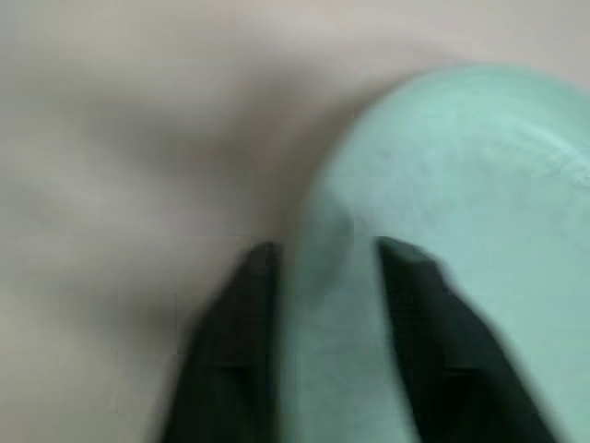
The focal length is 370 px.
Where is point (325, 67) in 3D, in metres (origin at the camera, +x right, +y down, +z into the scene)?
(0.013, -0.058, 0.137)

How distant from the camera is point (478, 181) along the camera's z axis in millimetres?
135

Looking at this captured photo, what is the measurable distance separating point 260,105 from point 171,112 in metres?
0.030

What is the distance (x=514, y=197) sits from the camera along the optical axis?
13.9 cm

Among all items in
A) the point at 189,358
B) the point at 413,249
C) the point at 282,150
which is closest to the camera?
the point at 189,358

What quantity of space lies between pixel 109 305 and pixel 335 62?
0.114m

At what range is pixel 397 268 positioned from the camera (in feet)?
0.278

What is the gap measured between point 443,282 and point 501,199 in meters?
0.081

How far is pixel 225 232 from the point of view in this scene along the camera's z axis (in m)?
0.111

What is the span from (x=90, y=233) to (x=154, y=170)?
26mm

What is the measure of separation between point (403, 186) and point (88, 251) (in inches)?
3.85

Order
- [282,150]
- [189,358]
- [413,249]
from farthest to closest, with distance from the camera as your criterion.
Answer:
1. [282,150]
2. [413,249]
3. [189,358]

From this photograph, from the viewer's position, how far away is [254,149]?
0.121 m

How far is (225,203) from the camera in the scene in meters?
0.113

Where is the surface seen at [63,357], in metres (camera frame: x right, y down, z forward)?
(-0.059, 0.035, 0.094)

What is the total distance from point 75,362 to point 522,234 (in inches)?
6.05

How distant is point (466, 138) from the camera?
13.4 centimetres

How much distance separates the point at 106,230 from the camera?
103 millimetres

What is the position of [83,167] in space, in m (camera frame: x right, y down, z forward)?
(-0.060, -0.016, 0.105)

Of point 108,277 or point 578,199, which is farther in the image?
point 578,199

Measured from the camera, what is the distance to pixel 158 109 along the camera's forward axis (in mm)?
116

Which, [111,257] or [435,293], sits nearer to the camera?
[435,293]

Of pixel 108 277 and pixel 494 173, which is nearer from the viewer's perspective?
pixel 108 277
